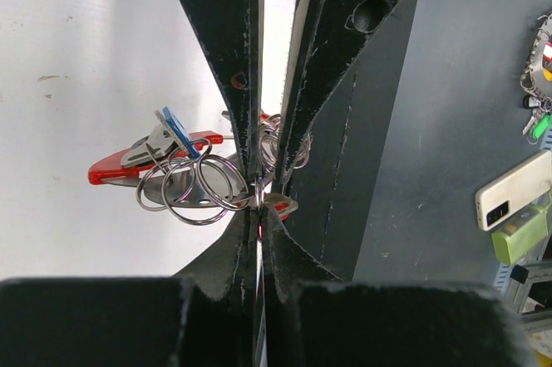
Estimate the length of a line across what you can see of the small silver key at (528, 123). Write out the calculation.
Physical size ≈ 4.6 cm
Endpoints: (522, 131), (541, 110)
Size in pixels = √((541 − 522)² + (131 − 110)²) = 28 px
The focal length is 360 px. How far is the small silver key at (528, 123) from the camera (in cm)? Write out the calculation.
Distance = focal length × physical size / size in pixels = 360 × 4.6 / 28 = 59.1 cm
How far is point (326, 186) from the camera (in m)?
0.46
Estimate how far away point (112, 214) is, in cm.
37.5
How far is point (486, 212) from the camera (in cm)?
58.6
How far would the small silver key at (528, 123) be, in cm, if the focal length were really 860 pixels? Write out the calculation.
Distance = focal length × physical size / size in pixels = 860 × 4.6 / 28 = 141.3 cm
